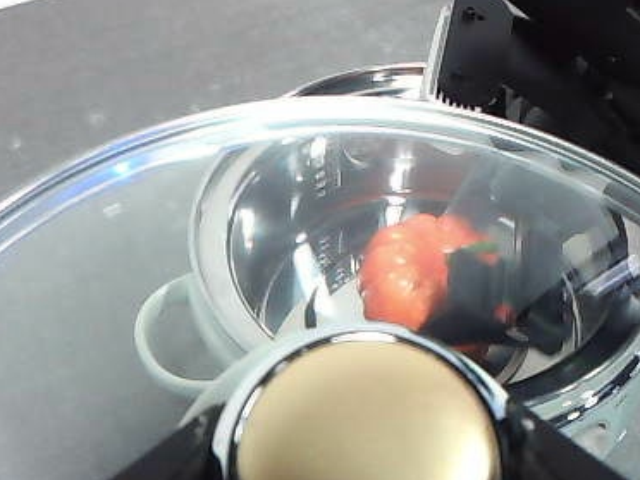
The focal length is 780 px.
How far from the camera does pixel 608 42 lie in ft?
0.928

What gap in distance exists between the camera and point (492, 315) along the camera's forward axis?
21.8cm

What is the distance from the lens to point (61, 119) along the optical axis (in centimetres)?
67.7

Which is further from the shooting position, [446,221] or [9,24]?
[9,24]

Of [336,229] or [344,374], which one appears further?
[336,229]

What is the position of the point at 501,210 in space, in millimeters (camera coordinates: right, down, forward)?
(49, -8, 208)

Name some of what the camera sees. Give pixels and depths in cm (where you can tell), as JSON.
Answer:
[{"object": "pot", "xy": [252, 224]}, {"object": "glass lid", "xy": [26, 303]}, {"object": "pumpkin", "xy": [403, 270], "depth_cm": 21.6}]

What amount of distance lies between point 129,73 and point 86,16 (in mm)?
105

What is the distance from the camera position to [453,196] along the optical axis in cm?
20.9

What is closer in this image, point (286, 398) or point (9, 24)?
point (286, 398)

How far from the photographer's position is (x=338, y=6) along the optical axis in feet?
2.464

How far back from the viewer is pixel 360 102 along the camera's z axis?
198mm

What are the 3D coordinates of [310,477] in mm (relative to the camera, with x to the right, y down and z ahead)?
(-1, 32, 103)

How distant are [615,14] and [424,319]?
14.0 centimetres

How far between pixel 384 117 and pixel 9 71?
615 mm

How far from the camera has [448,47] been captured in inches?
11.69

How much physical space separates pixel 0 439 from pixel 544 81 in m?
0.325

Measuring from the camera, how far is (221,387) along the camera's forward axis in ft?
0.428
